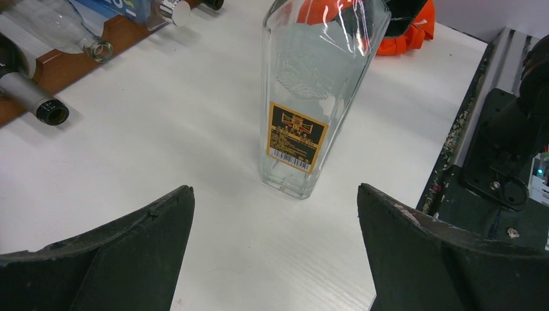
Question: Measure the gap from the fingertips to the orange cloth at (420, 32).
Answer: approximately 42.1 centimeters

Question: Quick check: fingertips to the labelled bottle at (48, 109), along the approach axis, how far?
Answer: approximately 14.7 centimeters

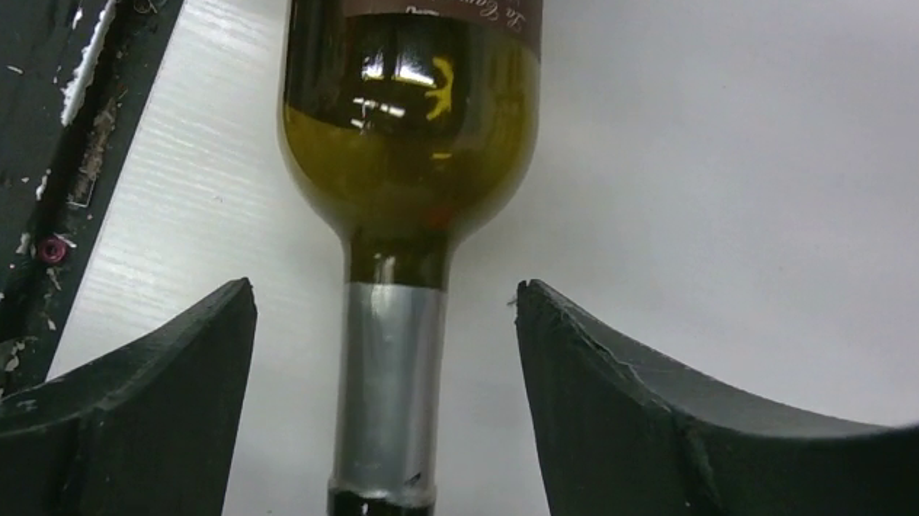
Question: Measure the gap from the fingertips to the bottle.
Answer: approximately 4.4 centimeters

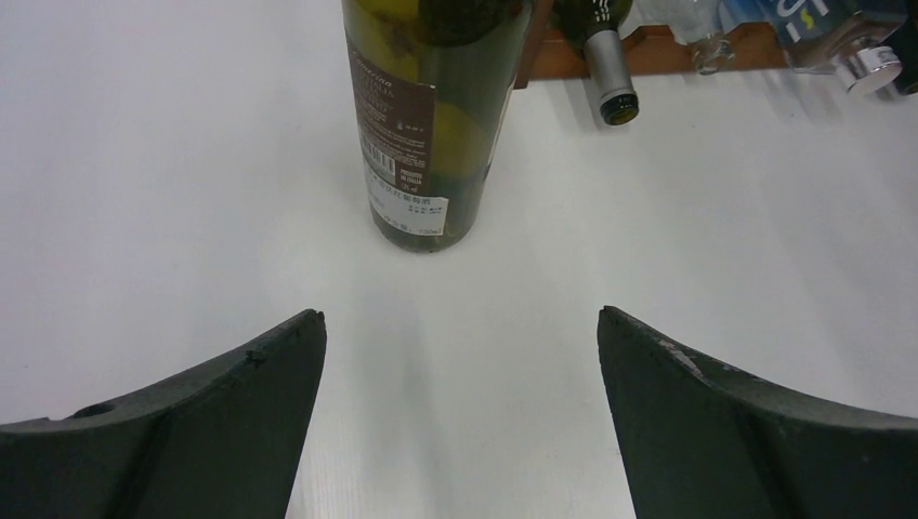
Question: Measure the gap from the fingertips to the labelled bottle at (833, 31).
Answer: approximately 40.1 centimeters

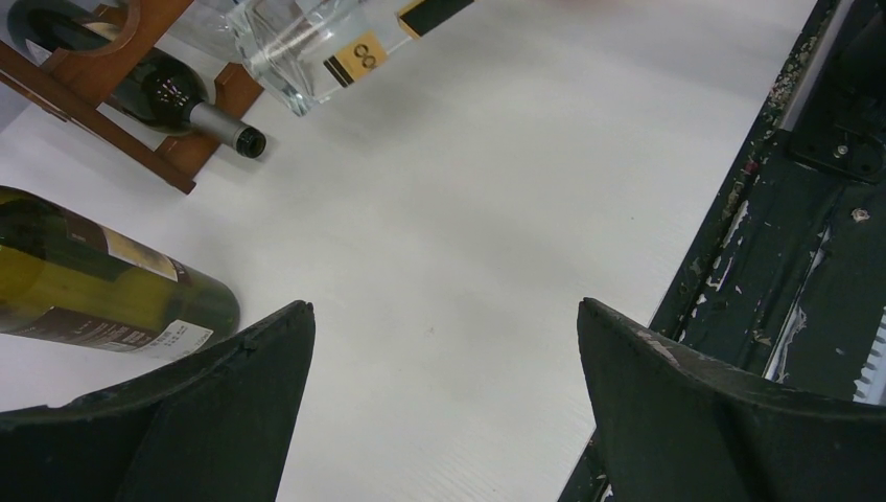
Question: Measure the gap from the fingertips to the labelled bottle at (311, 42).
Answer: approximately 22.0 centimeters

